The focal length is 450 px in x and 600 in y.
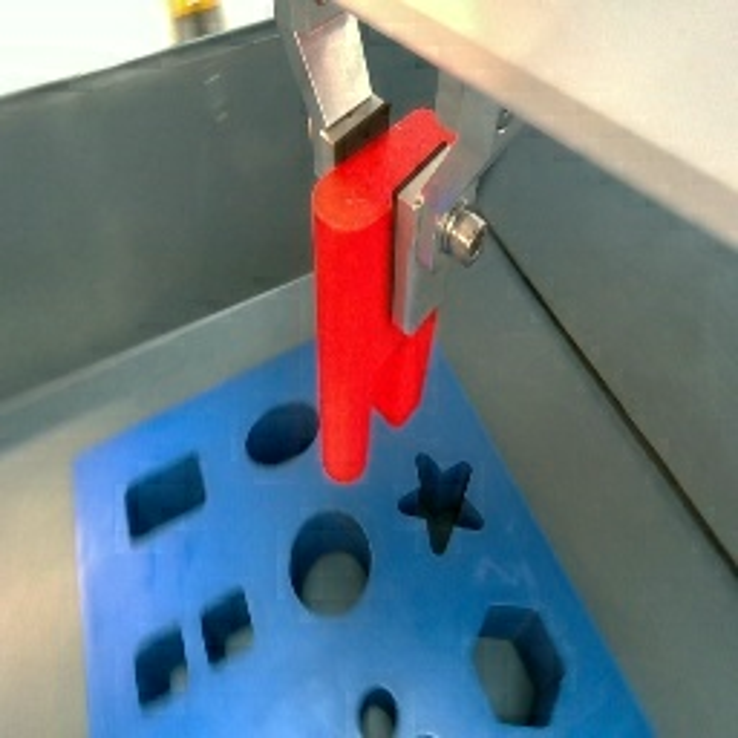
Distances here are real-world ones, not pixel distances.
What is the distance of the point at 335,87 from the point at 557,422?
0.272m

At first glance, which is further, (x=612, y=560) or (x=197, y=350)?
(x=197, y=350)

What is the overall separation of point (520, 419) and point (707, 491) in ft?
0.391

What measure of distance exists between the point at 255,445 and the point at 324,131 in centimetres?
19.0

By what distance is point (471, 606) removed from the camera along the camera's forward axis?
0.224m

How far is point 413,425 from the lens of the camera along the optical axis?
10.74 inches

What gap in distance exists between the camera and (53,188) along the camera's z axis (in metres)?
0.298

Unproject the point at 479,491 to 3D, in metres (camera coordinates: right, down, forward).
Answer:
(0.067, 0.052, 0.252)

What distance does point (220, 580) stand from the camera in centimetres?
23.1

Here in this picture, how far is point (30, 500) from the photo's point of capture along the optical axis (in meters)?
0.307

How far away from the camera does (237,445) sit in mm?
268

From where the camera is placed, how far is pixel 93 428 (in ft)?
1.091

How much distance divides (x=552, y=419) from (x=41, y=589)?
353 mm

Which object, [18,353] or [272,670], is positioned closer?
[272,670]

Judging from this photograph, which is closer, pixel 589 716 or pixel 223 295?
pixel 589 716

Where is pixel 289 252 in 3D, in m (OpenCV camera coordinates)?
(-0.061, -0.075, 0.388)

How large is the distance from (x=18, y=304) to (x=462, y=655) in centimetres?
33.9

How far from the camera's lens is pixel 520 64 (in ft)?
0.230

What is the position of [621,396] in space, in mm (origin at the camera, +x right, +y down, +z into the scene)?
(192, 15, 330)

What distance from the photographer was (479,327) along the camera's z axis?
372 millimetres

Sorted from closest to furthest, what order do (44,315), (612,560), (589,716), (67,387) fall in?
1. (589,716)
2. (612,560)
3. (44,315)
4. (67,387)

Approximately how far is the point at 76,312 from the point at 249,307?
12.9cm

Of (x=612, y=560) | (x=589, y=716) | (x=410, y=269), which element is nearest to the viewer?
(x=410, y=269)
